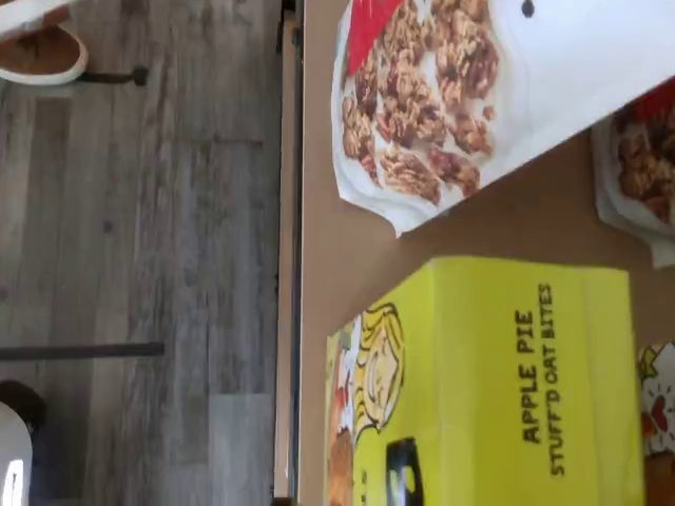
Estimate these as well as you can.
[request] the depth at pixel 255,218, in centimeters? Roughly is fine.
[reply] Around 106 cm.
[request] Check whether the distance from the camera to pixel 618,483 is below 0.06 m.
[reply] No.
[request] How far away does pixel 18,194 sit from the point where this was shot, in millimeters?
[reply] It's roughly 1019 mm from the lens.
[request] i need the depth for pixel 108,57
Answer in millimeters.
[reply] Pixel 108,57 sits about 1099 mm away.
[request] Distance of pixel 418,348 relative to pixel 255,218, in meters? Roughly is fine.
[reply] My estimate is 0.93 m.
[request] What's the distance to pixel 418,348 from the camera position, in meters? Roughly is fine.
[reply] 0.15 m from the camera.
